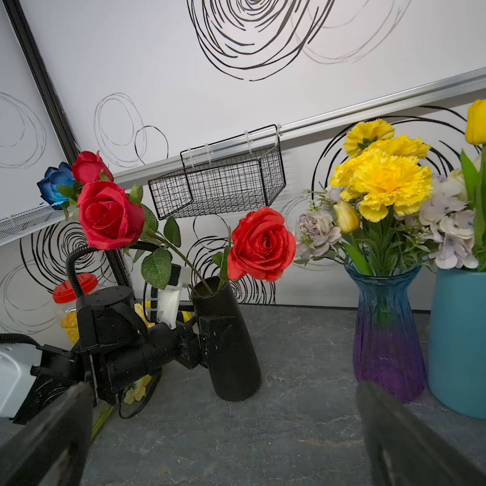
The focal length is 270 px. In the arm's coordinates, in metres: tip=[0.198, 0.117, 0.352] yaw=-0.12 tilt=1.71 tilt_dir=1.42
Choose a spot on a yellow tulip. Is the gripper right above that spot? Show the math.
Yellow tulip: pixel (485, 127)
Where the gripper would land: below the picture
Error right in the picture ~ 0.295 m
Error up in the picture ~ 0.245 m
Picture right, in the arm's axes = (cos(yaw), sin(yaw)) = (cos(-0.12), sin(-0.12)) = (0.993, -0.120)
Picture up, in the arm's axes = (-sin(yaw), cos(yaw)) = (0.120, 0.993)
Move = error right * picture right + error up * picture up = 0.295 * (0.993, -0.120) + 0.245 * (0.120, 0.993) = (0.322, 0.208) m
New position = tip + move = (0.198, 0.117) + (0.322, 0.208) = (0.520, 0.325) m
Length of the move = sqrt(0.322**2 + 0.208**2) = 0.383 m
Lined up (within 0.02 m)? 0.383 >= 0.02, so no
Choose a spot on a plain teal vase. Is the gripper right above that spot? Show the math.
Plain teal vase: pixel (472, 335)
Where the gripper would land: below the picture
Error right in the picture ~ 0.276 m
Error up in the picture ~ 0.225 m
Picture right, in the arm's axes = (cos(yaw), sin(yaw)) = (cos(-0.12), sin(-0.12)) = (0.993, -0.120)
Picture up, in the arm's axes = (-sin(yaw), cos(yaw)) = (0.120, 0.993)
Move = error right * picture right + error up * picture up = 0.276 * (0.993, -0.120) + 0.225 * (0.120, 0.993) = (0.301, 0.190) m
New position = tip + move = (0.198, 0.117) + (0.301, 0.190) = (0.499, 0.307) m
Length of the move = sqrt(0.301**2 + 0.190**2) = 0.356 m
Lined up (within 0.02 m)? 0.356 >= 0.02, so no
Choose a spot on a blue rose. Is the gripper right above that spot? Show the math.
Blue rose: pixel (59, 176)
Where the gripper would land: below the picture
Error right in the picture ~ -0.245 m
Error up in the picture ~ 0.349 m
Picture right, in the arm's axes = (cos(yaw), sin(yaw)) = (cos(-0.12), sin(-0.12)) = (0.993, -0.120)
Picture up, in the arm's axes = (-sin(yaw), cos(yaw)) = (0.120, 0.993)
Move = error right * picture right + error up * picture up = -0.245 * (0.993, -0.120) + 0.349 * (0.120, 0.993) = (-0.201, 0.376) m
New position = tip + move = (0.198, 0.117) + (-0.201, 0.376) = (-0.003, 0.493) m
Length of the move = sqrt((-0.201)**2 + 0.376**2) = 0.426 m
Lined up (within 0.02 m)? 0.426 >= 0.02, so no
